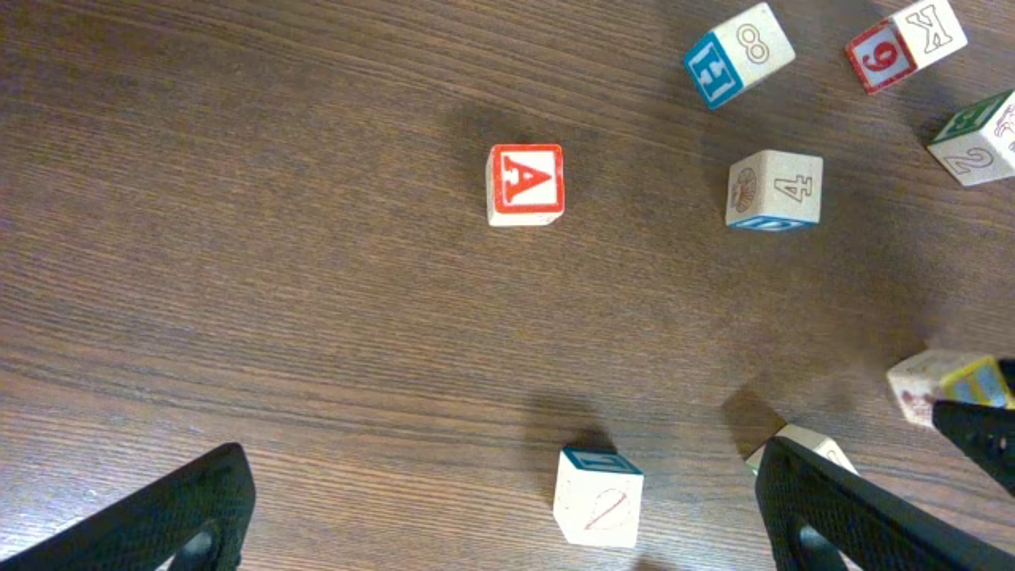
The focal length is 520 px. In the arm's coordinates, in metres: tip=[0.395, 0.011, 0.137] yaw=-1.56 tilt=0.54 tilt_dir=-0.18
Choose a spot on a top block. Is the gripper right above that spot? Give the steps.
Top block: pixel (741, 53)
Going straight down, the gripper lands at: (471, 381)
Error right in the image ≈ 0.118 m
Error up in the image ≈ 0.150 m
Image right, in the arm's axes = (cos(yaw), sin(yaw)) = (cos(-1.56), sin(-1.56)) = (0.011, -1.000)
Image up, in the arm's axes = (-sin(yaw), cos(yaw)) = (1.000, 0.011)
Move = error right × image right + error up × image up = 0.118 × (0.011, -1.000) + 0.150 × (1.000, 0.011) = (0.151, -0.116) m
Goal = tip + move = (0.395, 0.011) + (0.151, -0.116) = (0.546, -0.105) m
Length of the move = √(0.151² + (-0.116)²) = 0.190 m
Lined up (within 0.02 m)? 0.190 ≥ 0.02, so no
